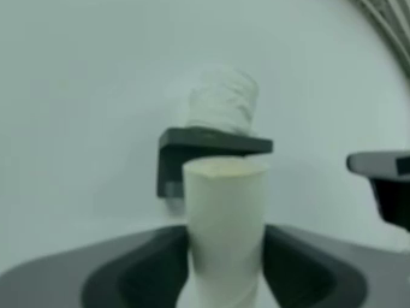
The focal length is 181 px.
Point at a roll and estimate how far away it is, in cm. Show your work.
Pixel: (225, 96)
Endpoints: (189, 94), (254, 104)
Apparent size = √((254 - 189)² + (104 - 94)²) = 66 px
Physical size ≈ 10.1 cm
Depth = focal length × physical size / apparent size = 181 × 10.1 / 66 = 27.7 cm
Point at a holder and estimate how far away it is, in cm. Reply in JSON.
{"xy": [212, 147], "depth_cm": 23.6}
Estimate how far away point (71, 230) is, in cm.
20.3
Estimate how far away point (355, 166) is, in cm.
17.1
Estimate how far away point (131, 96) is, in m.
0.281
